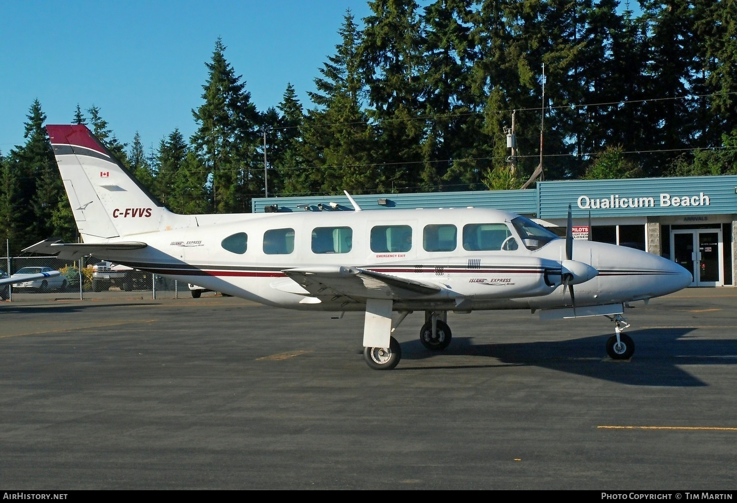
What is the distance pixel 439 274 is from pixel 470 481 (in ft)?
18.9

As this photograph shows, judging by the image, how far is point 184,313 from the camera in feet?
81.2

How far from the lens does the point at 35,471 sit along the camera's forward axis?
21.1 ft

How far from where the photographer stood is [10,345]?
1631cm

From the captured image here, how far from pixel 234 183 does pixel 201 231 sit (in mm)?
55625

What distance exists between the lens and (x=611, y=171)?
43312mm

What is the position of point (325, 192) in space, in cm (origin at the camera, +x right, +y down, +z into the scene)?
(-337, -464, 5656)

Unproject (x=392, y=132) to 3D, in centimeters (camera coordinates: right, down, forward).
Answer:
(192, -937, 5697)

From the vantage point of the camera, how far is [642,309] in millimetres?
22781

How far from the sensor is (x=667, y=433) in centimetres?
744

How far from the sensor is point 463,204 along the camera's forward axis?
1300 inches

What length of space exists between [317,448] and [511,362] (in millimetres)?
6093

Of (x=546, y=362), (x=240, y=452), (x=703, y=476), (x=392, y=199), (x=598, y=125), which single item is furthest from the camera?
(x=598, y=125)

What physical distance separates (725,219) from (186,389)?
2874 cm

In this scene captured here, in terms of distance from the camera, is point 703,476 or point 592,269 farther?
point 592,269

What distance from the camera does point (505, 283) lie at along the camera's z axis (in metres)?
11.0

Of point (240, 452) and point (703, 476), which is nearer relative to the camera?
point (703, 476)

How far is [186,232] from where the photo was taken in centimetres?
1348

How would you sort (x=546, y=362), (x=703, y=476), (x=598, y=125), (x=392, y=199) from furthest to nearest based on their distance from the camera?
(x=598, y=125) → (x=392, y=199) → (x=546, y=362) → (x=703, y=476)

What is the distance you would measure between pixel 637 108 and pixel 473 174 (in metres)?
14.5

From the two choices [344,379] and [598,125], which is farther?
[598,125]

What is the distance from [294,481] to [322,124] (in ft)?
181

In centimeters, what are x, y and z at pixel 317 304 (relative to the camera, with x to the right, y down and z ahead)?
(-90, 93, 1259)
